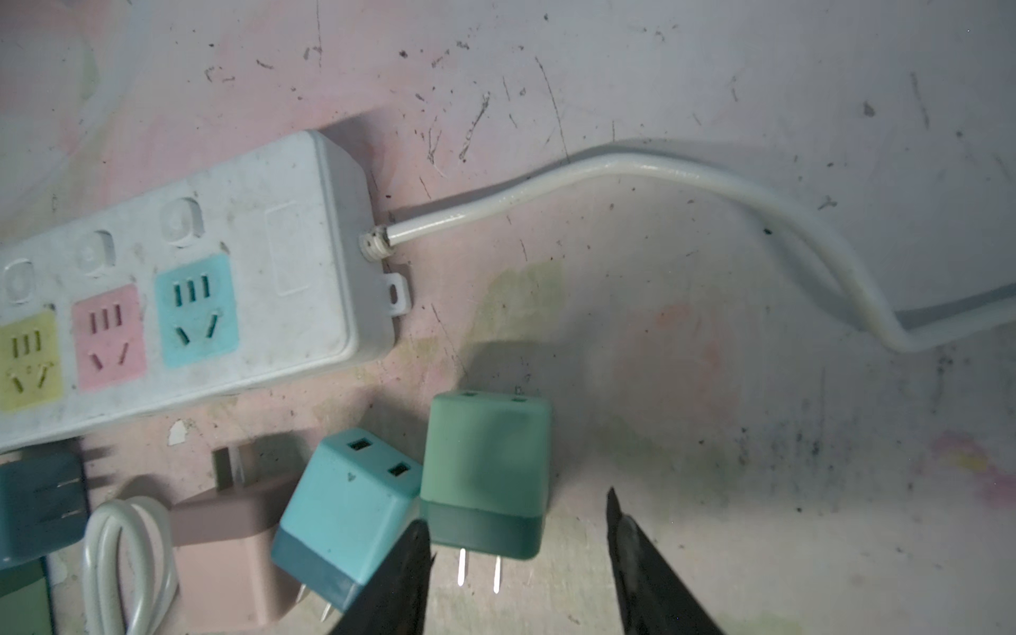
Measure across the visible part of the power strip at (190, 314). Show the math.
Physical size ~ 7.8 cm
Edges: (158, 189), (211, 396)
Size in the image = sqrt((211 - 158)**2 + (396 - 189)**2) = 214 px
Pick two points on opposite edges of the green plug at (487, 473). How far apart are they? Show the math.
Physical size ~ 4.1 cm
Edges: (423, 466), (550, 481)
Size in the image = sqrt((550 - 423)**2 + (481 - 466)**2) = 128 px
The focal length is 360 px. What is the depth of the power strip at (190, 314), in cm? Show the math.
Distance = focal length * physical size / size in the image = 360 * 7.8 / 214 = 13.1 cm
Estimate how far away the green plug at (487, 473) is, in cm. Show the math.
Distance = focal length * physical size / size in the image = 360 * 4.1 / 128 = 11.5 cm
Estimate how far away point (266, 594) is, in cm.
13.2
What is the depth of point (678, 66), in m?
0.134
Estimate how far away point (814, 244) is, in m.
0.124
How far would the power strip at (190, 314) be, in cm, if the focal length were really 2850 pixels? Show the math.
Distance = focal length * physical size / size in the image = 2850 * 7.8 / 214 = 103.9 cm
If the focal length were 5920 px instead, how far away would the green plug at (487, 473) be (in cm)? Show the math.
Distance = focal length * physical size / size in the image = 5920 * 4.1 / 128 = 189.6 cm
